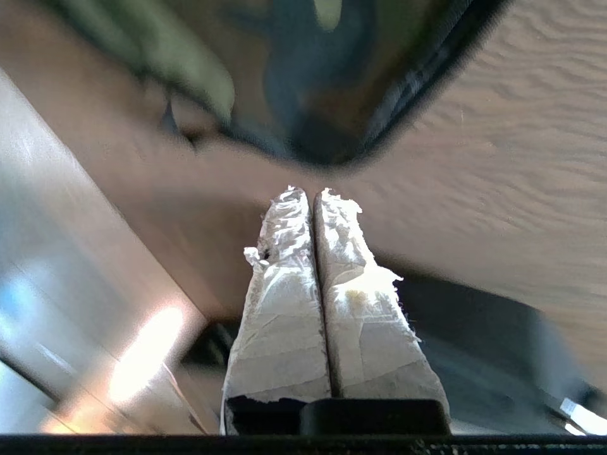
How far is the spot at pixel (227, 254) to the spot at pixel (284, 140)? (Unit: inches) 16.6 inches.
Please tell me the depth of the spot at pixel (284, 140) as seen from the camera. (Unit: inches) 12.3 inches.
Quick one: depth of the spot at pixel (227, 254)? (Unit: inches) 27.6 inches.
distance camera the spot at pixel (258, 210)
(Unit: inches) 23.5 inches.
I'd like the distance from the camera to the spot at pixel (370, 71). (Unit: inches) 9.9 inches.
Give me the depth of the spot at pixel (592, 341). (Unit: inches) 21.9 inches.
